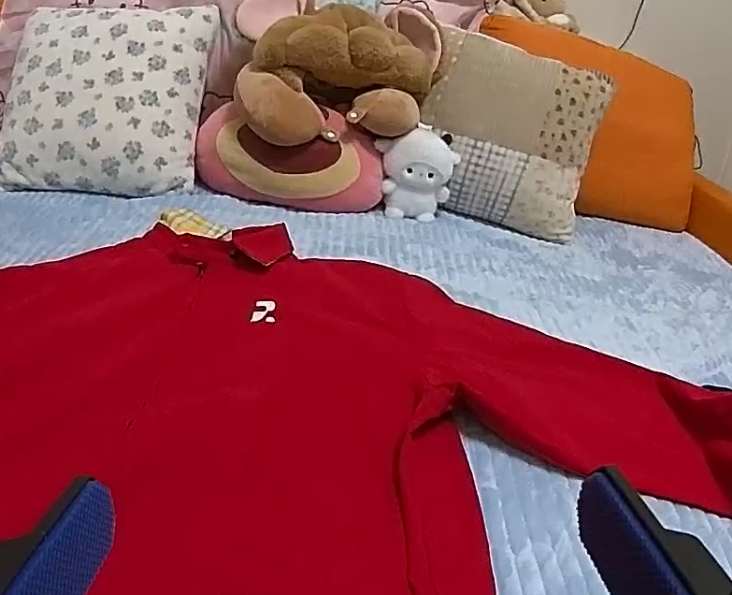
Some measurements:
**Question:** When you look at this photo, can you tell me which of the two, point <368, 198> or point <623, 420>, is positioned farther away from the camera that took it?
**Answer:** point <368, 198>

**Question:** How far off is point <15, 35> from whoever took this picture, in inches?
**Answer:** 40 inches

**Question:** Are the camera and point <720, 468> separated by more than 40 inches?
**Answer:** no

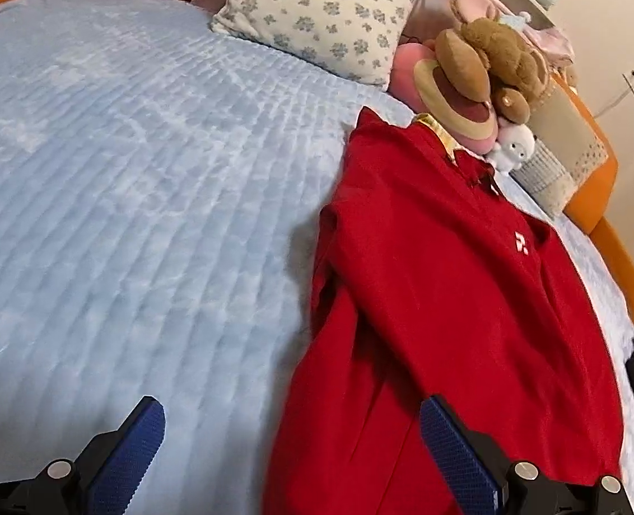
**Question:** When you look at this photo, can you tell me which of the two, point <111, 209> or point <219, 181>, is positioned farther away from the camera that took it?
**Answer:** point <219, 181>

**Question:** How far off is point <523, 60> from whoever took this picture, in inches?
**Answer:** 25 inches

**Question:** Are the camera and point <506, 250> separated by more than 5 inches?
**Answer:** yes

